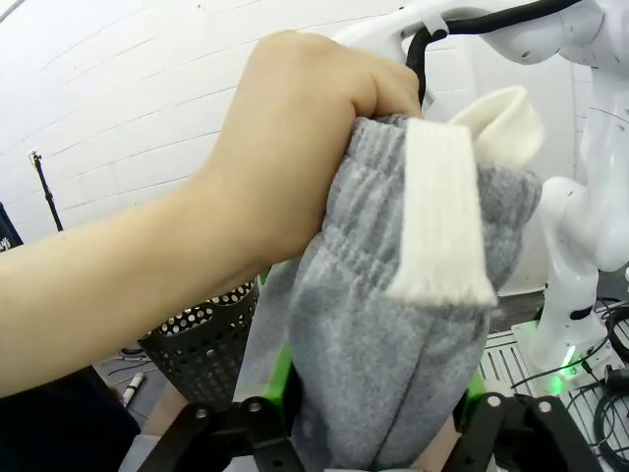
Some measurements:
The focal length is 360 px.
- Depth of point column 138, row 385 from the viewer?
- about 1.87 m
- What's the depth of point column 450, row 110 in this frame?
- about 1.64 m
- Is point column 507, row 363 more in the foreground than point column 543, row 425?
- no
